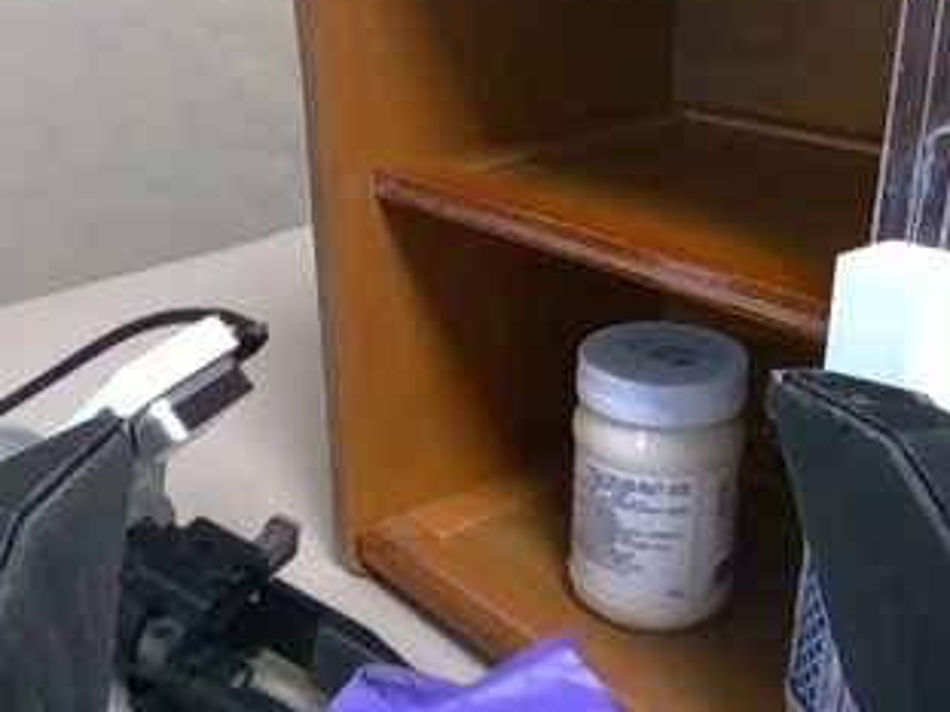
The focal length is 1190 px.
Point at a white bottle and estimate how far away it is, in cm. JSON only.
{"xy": [661, 389], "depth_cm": 39.4}
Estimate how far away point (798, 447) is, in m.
0.101
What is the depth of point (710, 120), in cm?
51.3
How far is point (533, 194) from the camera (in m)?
0.399
